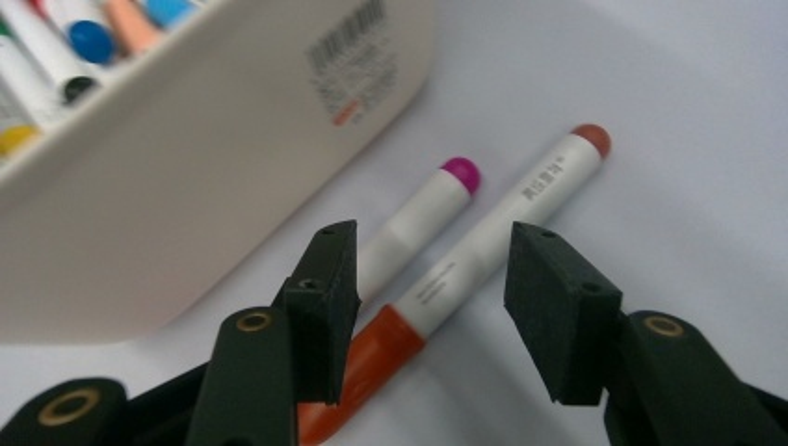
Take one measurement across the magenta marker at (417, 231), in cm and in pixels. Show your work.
Actual span ≈ 1.4 cm
Edges: (398, 212), (428, 242)
Span in pixels = √((428 − 398)² + (242 − 212)²) = 42 px
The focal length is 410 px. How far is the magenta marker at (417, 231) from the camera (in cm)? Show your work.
Depth = focal length × actual span / span in pixels = 410 × 1.4 / 42 = 13.7 cm
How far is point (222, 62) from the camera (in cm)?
7.9
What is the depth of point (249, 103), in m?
0.09
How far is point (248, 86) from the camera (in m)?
0.09
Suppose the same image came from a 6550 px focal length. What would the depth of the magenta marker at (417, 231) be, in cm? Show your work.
Depth = focal length × actual span / span in pixels = 6550 × 1.4 / 42 = 218.3 cm
